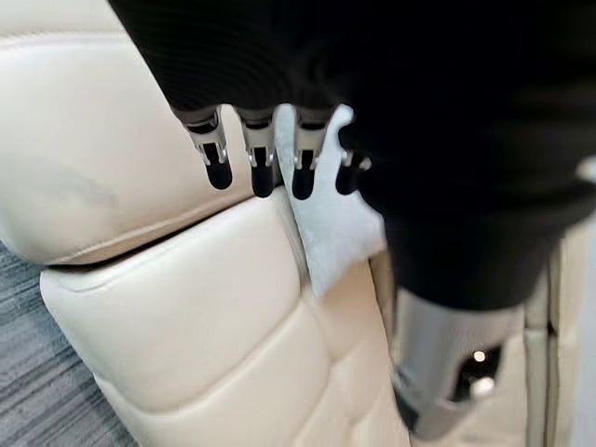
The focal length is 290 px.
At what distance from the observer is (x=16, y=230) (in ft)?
0.83

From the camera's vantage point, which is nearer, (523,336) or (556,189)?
(556,189)

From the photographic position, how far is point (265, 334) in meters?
0.41

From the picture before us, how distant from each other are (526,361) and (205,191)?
3.112 feet

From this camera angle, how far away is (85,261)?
0.909ft

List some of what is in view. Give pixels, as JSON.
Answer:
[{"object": "white cushion", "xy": [341, 233]}]

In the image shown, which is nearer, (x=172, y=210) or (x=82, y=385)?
(x=172, y=210)

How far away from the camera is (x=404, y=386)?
8.1 centimetres

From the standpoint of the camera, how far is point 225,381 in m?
0.37

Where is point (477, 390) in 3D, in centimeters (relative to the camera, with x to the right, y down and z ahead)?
(4.1, 3.6, 7.0)

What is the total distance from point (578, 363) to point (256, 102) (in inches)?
42.79

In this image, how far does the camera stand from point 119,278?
0.30m

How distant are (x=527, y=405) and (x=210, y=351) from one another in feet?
3.19

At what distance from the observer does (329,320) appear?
52.3 cm

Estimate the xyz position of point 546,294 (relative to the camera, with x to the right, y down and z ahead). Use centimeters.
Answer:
(61.2, 13.8, 74.2)

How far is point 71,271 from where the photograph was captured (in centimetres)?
29.6

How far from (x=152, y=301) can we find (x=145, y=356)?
0.06 meters

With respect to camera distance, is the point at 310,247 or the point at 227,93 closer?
the point at 227,93
